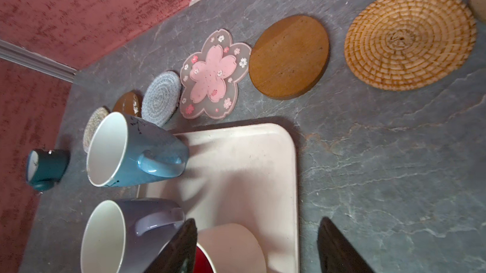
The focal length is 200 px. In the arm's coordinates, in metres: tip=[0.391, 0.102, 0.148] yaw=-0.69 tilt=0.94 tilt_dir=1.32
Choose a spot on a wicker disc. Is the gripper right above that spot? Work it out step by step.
Wicker disc: at (409, 38)
Spot straight below the gripper: (321, 215)
Error right in the picture: about 0.106 m
Error up in the picture: about 0.156 m
Picture right, in the arm's axes = (cos(yaw), sin(yaw)) = (cos(-0.69), sin(-0.69)) = (0.771, -0.637)
Picture up, in the arm's axes = (-sin(yaw), cos(yaw)) = (0.637, 0.771)
Move = error right * picture right + error up * picture up = 0.106 * (0.771, -0.637) + 0.156 * (0.637, 0.771) = (0.181, 0.053) m
New position = tip + move = (0.391, 0.102) + (0.181, 0.053) = (0.572, 0.155) m
Distance to move = sqrt(0.181^2 + 0.053^2) = 0.189 m
Lined up (within 0.02 m)? 0.189 >= 0.02, so no
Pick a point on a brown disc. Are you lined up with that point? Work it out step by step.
Brown disc: at (289, 56)
Spot straight below the gripper: (321, 215)
Error right in the picture: about -0.017 m
Error up in the picture: about 0.174 m
Picture right, in the arm's axes = (cos(yaw), sin(yaw)) = (cos(-0.69), sin(-0.69)) = (0.771, -0.637)
Picture up, in the arm's axes = (-sin(yaw), cos(yaw)) = (0.637, 0.771)
Move = error right * picture right + error up * picture up = -0.017 * (0.771, -0.637) + 0.174 * (0.637, 0.771) = (0.098, 0.145) m
New position = tip + move = (0.391, 0.102) + (0.098, 0.145) = (0.489, 0.247) m
Distance to move = sqrt(0.098^2 + 0.145^2) = 0.175 m
Lined up (within 0.02 m)? 0.175 >= 0.02, so no
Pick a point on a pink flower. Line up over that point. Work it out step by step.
Pink flower: at (212, 75)
Spot straight below the gripper: (321, 215)
Error right in the picture: about -0.152 m
Error up in the picture: about 0.192 m
Picture right, in the arm's axes = (cos(yaw), sin(yaw)) = (cos(-0.69), sin(-0.69)) = (0.771, -0.637)
Picture up, in the arm's axes = (-sin(yaw), cos(yaw)) = (0.637, 0.771)
Move = error right * picture right + error up * picture up = -0.152 * (0.771, -0.637) + 0.192 * (0.637, 0.771) = (0.005, 0.245) m
New position = tip + move = (0.391, 0.102) + (0.005, 0.245) = (0.396, 0.347) m
Distance to move = sqrt(0.005^2 + 0.245^2) = 0.245 m
Already lined up (within 0.02 m)? 0.245 >= 0.02, so no
